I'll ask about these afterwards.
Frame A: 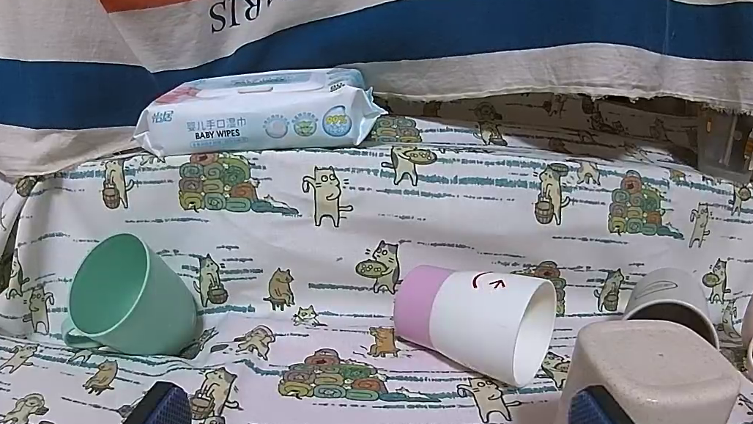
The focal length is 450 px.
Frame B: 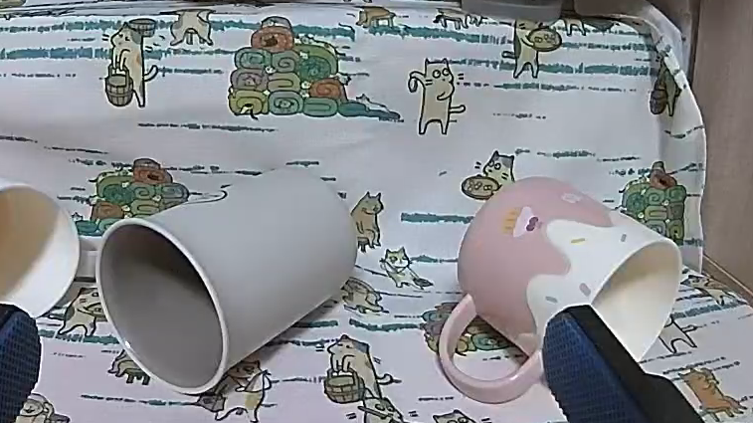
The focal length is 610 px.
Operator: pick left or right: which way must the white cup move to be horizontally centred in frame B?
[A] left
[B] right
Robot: B
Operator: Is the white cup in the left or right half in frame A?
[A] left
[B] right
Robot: B
